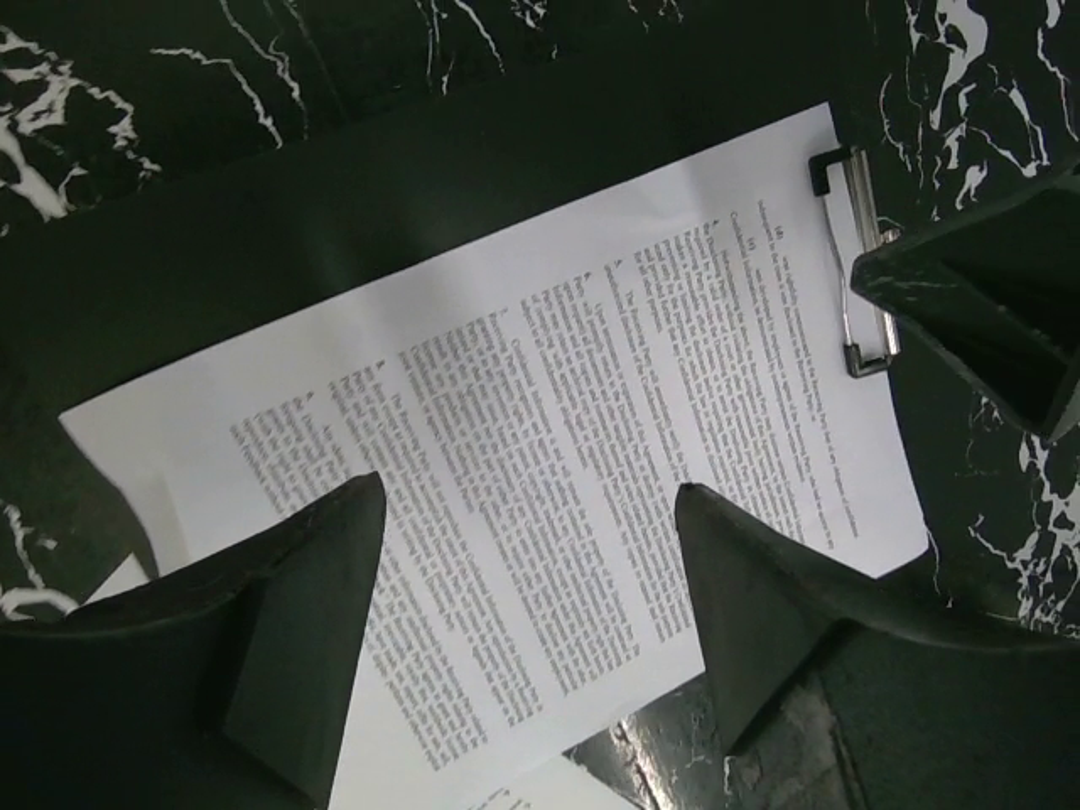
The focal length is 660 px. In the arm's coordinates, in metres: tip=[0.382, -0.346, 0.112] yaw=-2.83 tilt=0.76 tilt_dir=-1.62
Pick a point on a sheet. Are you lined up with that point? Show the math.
Sheet: at (635, 341)
Spot straight below the gripper: (453, 422)
Gap right in the image ≈ 0.070 m
Gap up in the image ≈ 0.029 m
Image right, in the arm's axes = (cos(yaw), sin(yaw)) = (cos(-2.83), sin(-2.83)) = (-0.952, -0.307)
Image up, in the arm's axes = (-sin(yaw), cos(yaw)) = (0.307, -0.952)
Move = gap right · image right + gap up · image up = 0.070 · (-0.952, -0.307) + 0.029 · (0.307, -0.952) = (-0.058, -0.049) m
New position = tip + move = (0.382, -0.346) + (-0.058, -0.049) = (0.324, -0.395) m
Length of the move = √((-0.058)² + (-0.049)²) = 0.076 m
Lined up (within 0.02 m)? 0.076 ≥ 0.02, so no
